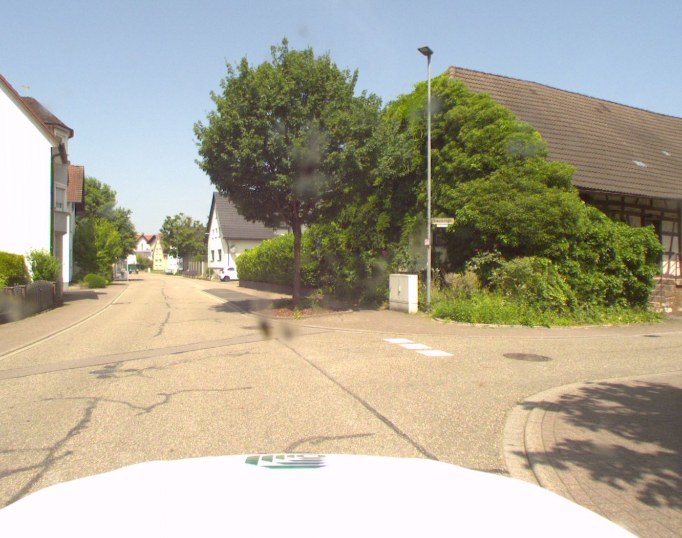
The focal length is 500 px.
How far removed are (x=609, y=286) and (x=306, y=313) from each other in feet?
29.4

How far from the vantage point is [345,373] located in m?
7.06

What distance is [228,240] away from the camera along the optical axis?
168ft

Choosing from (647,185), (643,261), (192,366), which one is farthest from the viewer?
(647,185)

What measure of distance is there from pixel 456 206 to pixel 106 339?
425 inches

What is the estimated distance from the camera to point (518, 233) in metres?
14.7

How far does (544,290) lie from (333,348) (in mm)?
7724

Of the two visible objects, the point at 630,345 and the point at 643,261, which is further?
the point at 643,261

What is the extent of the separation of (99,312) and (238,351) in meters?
10.3

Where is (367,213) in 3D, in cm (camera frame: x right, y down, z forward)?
(99, -240, 2190)

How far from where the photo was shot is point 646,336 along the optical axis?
12758 mm

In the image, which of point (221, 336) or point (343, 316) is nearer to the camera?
point (221, 336)

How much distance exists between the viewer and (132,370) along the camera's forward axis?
713cm

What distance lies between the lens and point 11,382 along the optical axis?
6.28 meters

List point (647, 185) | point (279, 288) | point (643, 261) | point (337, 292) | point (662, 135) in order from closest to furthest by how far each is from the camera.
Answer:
point (643, 261) → point (647, 185) → point (337, 292) → point (662, 135) → point (279, 288)

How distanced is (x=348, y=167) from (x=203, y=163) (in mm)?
5706

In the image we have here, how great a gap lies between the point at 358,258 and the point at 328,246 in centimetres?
146

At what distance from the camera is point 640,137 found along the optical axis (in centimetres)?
2207

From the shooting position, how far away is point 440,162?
17.6m

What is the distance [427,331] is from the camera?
38.5 feet

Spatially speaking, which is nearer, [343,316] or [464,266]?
[343,316]

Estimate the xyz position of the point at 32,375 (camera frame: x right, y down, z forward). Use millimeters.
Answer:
(-4548, 1543, 6782)

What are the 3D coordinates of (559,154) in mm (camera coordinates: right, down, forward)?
(7090, -3759, 17508)
